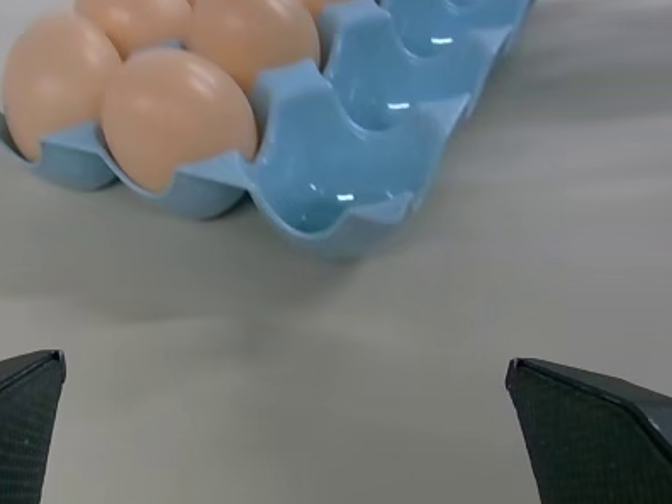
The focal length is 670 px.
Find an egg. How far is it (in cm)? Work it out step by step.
Pixel: (175, 111)
Edge pixels: (106, 138), (240, 88)
Span in the image = √((240 − 106)² + (138 − 88)²) = 143 px
Actual span ≈ 4.1 cm
Depth = focal length × actual span ÷ span in the image = 670 × 4.1 ÷ 143 = 19.2 cm
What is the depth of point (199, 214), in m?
0.209
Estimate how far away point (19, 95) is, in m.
0.203
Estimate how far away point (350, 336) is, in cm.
17.6
